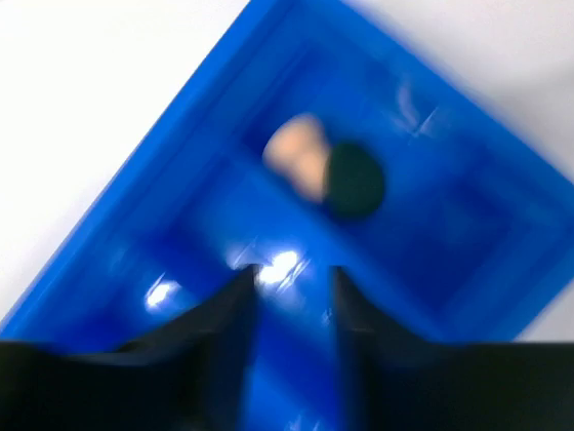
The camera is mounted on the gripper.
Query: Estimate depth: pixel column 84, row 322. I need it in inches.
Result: Close to 11.1 inches.
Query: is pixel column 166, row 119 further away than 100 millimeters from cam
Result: Yes.
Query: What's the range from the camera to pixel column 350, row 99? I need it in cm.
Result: Maybe 26.5 centimeters.
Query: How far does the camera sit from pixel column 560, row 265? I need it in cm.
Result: It's 17.1 centimeters away.
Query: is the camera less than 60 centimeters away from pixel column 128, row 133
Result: Yes.
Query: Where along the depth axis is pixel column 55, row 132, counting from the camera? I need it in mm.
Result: Its depth is about 311 millimeters.
